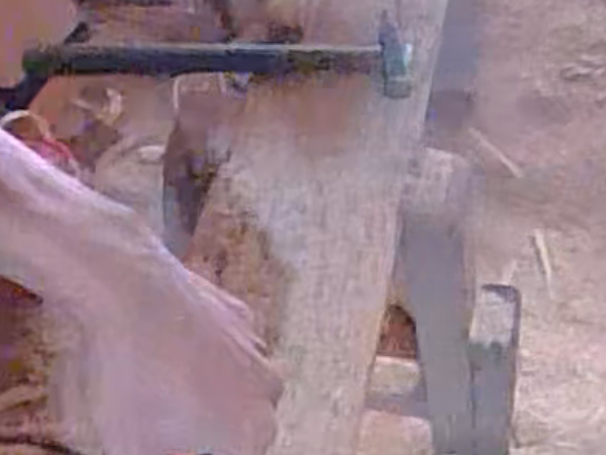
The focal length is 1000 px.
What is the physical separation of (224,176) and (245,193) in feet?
0.092

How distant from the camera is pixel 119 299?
405 millimetres

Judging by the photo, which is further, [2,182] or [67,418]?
[67,418]

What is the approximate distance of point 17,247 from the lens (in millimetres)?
395

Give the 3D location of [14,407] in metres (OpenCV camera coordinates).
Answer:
(-0.427, 0.267, 1.524)

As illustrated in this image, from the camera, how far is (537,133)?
1966 millimetres

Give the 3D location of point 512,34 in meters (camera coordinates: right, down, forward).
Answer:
(0.451, -0.415, 2.128)

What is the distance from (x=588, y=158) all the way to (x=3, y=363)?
114.3 centimetres

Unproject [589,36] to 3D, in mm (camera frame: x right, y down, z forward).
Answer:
(627, -419, 2157)

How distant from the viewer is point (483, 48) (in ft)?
6.827

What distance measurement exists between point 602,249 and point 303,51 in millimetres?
1119

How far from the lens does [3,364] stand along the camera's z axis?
1.561 m

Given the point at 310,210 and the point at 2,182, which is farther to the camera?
the point at 310,210

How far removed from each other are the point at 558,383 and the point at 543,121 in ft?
2.213

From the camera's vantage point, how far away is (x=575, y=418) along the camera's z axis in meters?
1.465

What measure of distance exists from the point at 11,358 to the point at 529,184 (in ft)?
3.143

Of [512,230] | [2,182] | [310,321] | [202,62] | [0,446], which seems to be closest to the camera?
[2,182]

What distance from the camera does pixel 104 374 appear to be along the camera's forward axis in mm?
410

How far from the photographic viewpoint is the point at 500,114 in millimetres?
1973

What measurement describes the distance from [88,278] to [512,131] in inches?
64.54

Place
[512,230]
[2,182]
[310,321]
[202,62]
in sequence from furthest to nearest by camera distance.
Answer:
[512,230]
[202,62]
[310,321]
[2,182]

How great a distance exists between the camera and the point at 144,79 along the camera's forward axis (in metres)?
0.822

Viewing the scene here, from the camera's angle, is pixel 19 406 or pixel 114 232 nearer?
pixel 114 232
